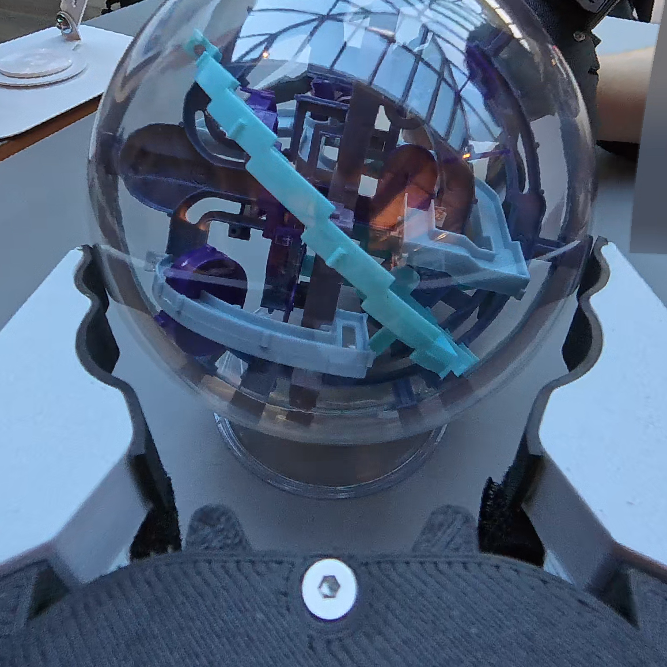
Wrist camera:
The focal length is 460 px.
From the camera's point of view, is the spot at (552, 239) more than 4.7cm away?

yes

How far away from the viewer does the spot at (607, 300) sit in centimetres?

about 9.6cm

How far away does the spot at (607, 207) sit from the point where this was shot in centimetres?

about 31.9cm

